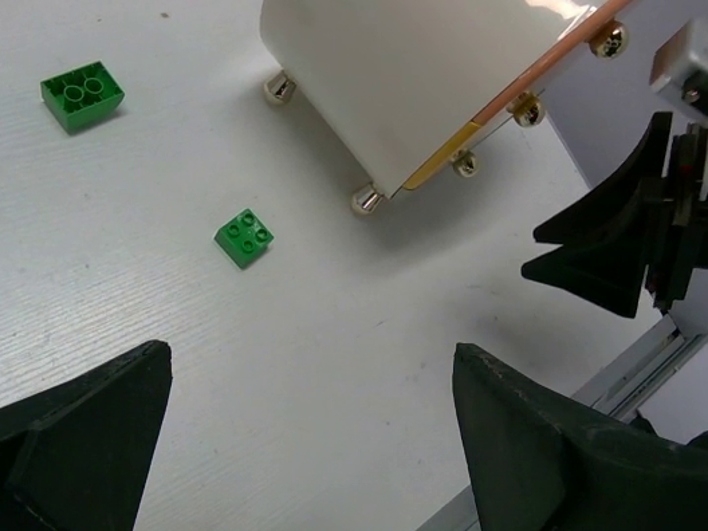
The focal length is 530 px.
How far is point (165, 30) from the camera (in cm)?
44.9
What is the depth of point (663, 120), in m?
0.311
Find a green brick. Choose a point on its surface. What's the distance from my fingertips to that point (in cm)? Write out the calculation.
Where the fingertips would meet: pixel (308, 354), depth ~ 14.9 cm
Green brick: pixel (83, 95), depth ~ 38.3 cm
Ahead = object depth - fingertip depth = 38.3 - 14.9 = 23.4 cm
Right of the fingertips ~ -17.4 cm
Down from the fingertips ~ -16.3 cm
Distance = sqrt(ahead**2 + right**2 + down**2) = sqrt(23.4**2 + (-17.4)**2 + (-16.3)**2) = 33.4 cm
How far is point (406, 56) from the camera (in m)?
0.324
